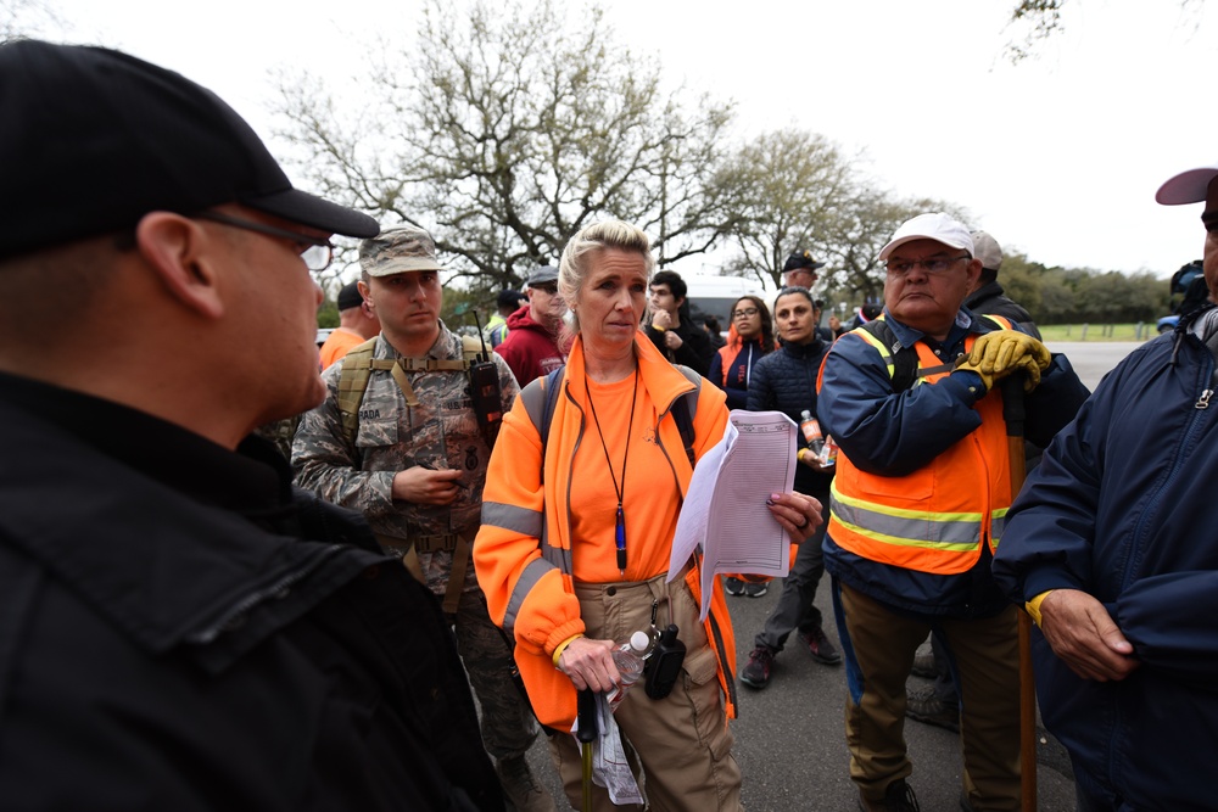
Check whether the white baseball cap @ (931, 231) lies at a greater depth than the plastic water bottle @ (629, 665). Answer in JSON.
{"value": true}
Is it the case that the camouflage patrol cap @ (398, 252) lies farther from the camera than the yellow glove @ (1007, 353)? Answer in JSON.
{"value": true}
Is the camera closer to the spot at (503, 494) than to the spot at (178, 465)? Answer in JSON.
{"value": false}
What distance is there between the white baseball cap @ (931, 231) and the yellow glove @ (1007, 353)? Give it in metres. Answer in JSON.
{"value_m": 0.28}
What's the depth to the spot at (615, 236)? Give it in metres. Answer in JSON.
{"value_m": 1.26}
